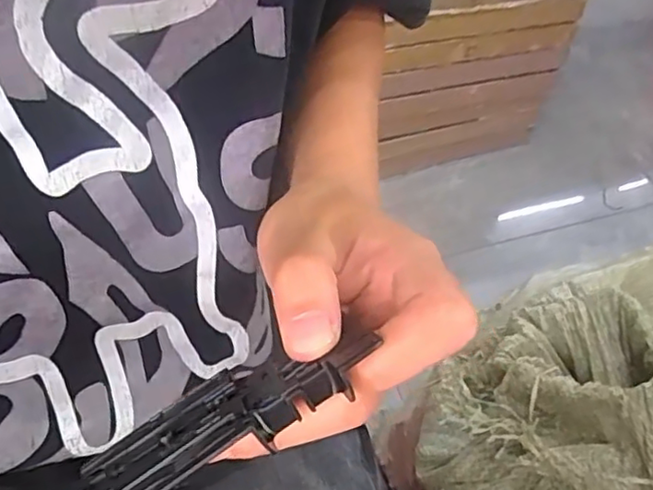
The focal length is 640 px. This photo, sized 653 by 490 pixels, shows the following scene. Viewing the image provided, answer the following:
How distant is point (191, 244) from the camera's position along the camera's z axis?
0.288 metres

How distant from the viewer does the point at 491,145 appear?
149.5 centimetres

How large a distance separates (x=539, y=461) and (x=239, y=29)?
312mm

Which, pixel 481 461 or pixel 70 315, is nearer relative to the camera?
pixel 70 315

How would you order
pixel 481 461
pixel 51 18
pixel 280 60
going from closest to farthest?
pixel 51 18, pixel 280 60, pixel 481 461

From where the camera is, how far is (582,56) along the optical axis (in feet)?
5.998

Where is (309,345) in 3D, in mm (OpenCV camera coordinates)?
(-4, 27, 164)

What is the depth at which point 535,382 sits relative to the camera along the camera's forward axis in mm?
418

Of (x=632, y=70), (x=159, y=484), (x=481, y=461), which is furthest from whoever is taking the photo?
(x=632, y=70)

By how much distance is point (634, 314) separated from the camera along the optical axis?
1.633 feet

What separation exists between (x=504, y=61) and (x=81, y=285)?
1.195 m

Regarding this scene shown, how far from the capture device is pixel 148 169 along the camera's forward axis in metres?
0.262

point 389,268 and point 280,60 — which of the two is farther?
point 280,60

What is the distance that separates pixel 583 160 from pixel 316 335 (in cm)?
147.2

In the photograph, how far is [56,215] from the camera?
0.850 ft

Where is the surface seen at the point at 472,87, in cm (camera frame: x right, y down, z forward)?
(29.7, -31.1, 136.0)

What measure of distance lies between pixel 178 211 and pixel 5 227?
6.9 cm

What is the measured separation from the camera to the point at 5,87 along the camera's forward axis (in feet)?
0.727

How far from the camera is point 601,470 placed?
393mm

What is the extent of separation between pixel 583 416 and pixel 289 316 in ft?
1.023

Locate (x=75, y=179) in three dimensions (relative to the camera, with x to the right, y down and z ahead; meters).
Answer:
(-0.097, -0.024, 0.249)

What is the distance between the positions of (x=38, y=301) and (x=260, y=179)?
4.72 inches

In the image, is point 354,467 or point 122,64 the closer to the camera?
point 122,64
